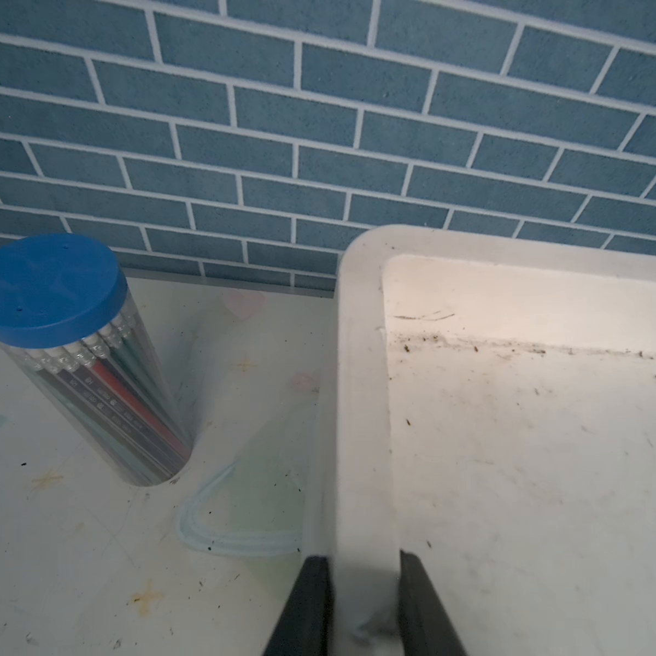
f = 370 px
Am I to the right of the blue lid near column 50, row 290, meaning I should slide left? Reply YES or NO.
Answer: YES
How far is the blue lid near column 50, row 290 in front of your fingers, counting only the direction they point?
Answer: 11.8 centimeters
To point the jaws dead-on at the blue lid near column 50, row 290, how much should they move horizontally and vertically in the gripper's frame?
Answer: 15.8 centimeters to the left, 3.0 centimeters up
